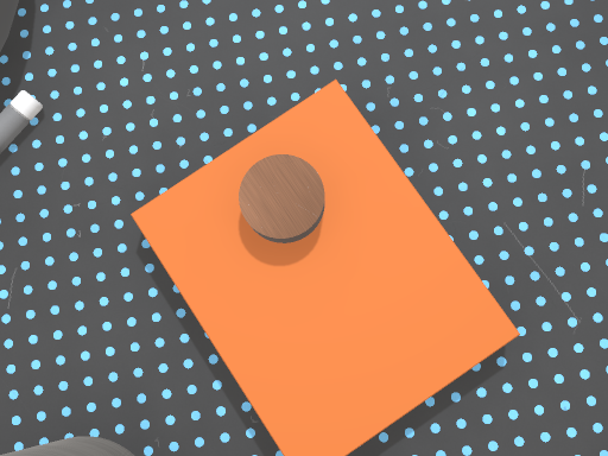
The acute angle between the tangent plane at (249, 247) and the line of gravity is 90 deg.
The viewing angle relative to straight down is 9 deg.
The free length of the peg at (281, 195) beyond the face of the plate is 1.6 centimeters.
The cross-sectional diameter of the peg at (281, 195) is 3.8 centimeters.
